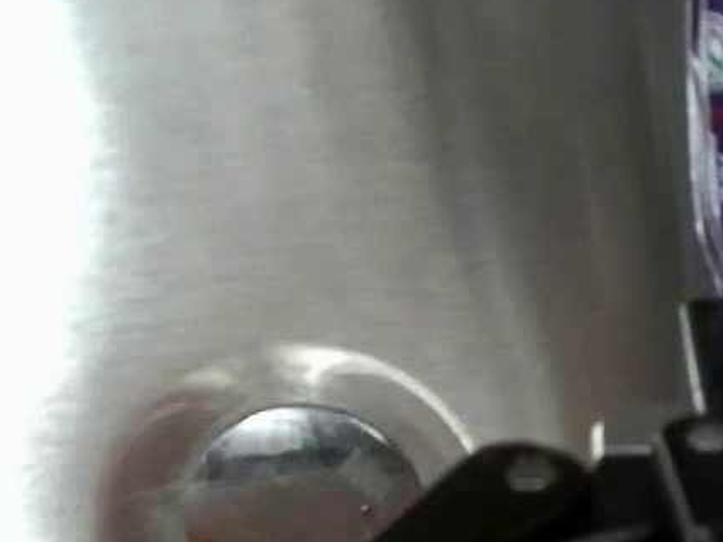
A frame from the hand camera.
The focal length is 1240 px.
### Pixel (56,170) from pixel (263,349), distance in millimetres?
44 millimetres

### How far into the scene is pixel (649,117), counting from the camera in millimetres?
189 millimetres

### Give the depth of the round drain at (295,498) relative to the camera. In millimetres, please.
220 millimetres

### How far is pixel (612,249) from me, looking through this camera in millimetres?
196 millimetres

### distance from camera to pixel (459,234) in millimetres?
201 millimetres

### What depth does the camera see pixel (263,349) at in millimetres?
214 millimetres

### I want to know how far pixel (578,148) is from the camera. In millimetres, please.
193 millimetres

